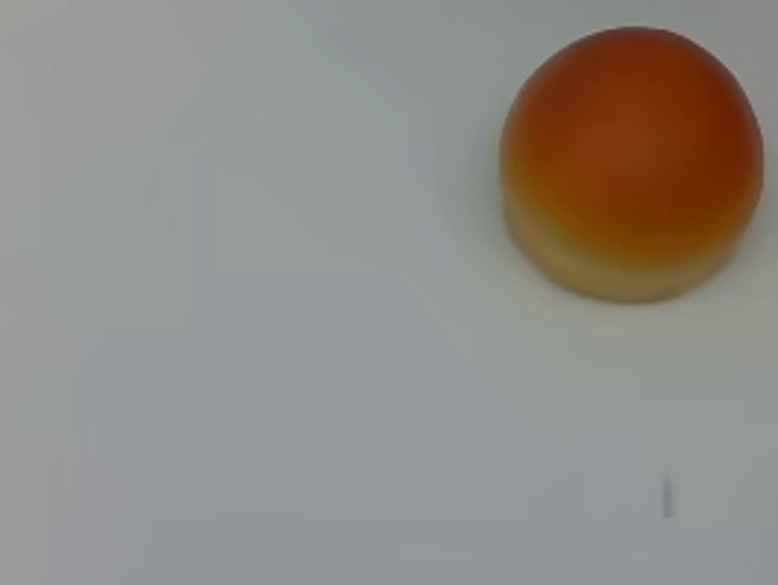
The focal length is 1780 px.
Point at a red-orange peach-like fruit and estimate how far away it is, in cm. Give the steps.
Position in the image: (632, 160)
Endpoints: (631, 27), (631, 304)
Span in pixels = 304 - 27 = 277 px
Actual span ≈ 6.9 cm
Depth = focal length · actual span / span in pixels = 1780 · 6.9 / 277 = 44.3 cm
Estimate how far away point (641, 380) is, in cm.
43.9
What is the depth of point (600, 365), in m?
0.442
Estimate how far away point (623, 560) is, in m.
0.411
